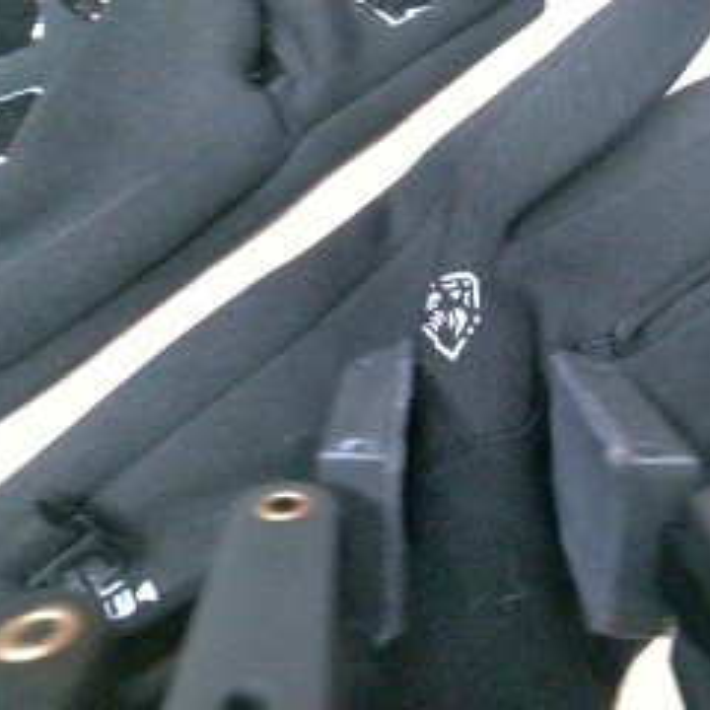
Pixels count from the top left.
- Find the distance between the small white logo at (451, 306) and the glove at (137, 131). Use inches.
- Between the small white logo at (451, 306) and the glove at (137, 131), the distance is 2.3 in.
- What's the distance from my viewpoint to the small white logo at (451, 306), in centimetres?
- The camera is separated from the small white logo at (451, 306) by 9.9 cm.
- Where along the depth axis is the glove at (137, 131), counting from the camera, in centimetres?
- The glove at (137, 131) appears at a camera distance of 10.5 cm.
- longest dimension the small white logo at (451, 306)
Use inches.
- The maximum extent of the small white logo at (451, 306) is roughly 0.5 in.
